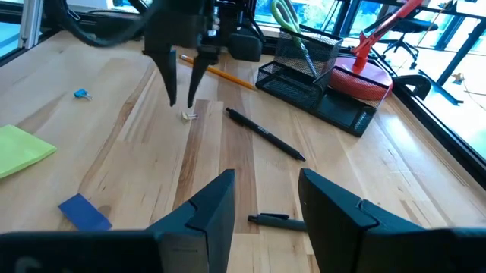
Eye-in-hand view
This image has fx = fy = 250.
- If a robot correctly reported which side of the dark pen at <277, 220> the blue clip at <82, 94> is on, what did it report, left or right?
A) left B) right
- A)
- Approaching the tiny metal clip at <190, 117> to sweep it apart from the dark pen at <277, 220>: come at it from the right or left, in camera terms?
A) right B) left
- A)
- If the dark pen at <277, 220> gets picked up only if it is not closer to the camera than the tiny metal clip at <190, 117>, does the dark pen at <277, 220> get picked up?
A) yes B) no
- B)
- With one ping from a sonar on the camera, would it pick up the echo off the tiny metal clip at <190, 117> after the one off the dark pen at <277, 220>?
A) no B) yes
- B)
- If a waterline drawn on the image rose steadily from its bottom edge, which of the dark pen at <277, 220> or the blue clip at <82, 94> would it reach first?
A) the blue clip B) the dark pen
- B)
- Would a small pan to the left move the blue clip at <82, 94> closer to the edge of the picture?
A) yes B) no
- B)
